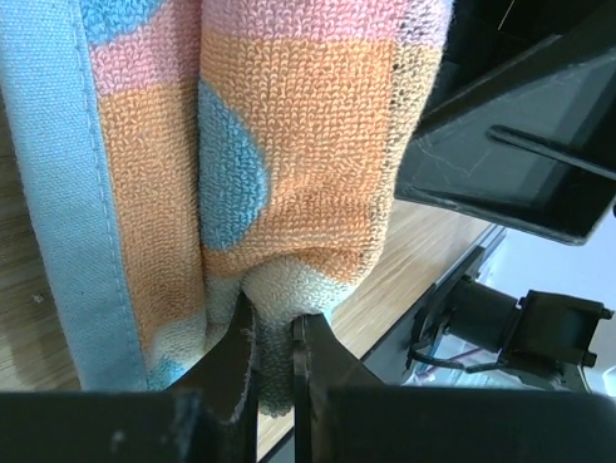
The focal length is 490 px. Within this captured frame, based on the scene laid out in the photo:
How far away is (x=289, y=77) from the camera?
3.87 inches

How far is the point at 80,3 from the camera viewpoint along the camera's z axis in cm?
8.5

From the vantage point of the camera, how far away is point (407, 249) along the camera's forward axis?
1.134ft

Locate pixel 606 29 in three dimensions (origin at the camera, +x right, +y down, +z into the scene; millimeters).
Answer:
(78, -53, 130)

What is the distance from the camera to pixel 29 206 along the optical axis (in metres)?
0.093

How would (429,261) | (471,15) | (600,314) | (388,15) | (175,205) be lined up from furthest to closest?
(600,314)
(429,261)
(471,15)
(175,205)
(388,15)

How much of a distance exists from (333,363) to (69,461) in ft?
0.207

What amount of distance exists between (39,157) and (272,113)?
46 mm

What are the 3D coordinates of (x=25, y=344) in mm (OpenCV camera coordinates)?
(-63, 25, 106)

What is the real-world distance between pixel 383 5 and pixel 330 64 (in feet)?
0.048

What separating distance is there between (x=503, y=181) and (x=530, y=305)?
0.384m

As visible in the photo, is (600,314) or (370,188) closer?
(370,188)

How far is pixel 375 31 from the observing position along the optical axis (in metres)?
0.097

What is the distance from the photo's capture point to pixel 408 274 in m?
0.375

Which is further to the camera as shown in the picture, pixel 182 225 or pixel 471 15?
pixel 471 15

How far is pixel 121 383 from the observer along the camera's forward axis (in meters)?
0.124

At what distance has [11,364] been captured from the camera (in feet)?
0.345

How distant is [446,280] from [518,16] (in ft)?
1.146

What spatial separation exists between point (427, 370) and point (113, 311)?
0.449m

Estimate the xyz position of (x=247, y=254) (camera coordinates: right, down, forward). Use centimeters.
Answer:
(-1.5, 0.6, 12.2)

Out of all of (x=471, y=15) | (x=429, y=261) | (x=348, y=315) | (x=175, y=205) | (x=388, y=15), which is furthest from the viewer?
(x=429, y=261)

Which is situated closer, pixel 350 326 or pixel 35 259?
pixel 35 259

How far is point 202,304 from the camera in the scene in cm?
13.8
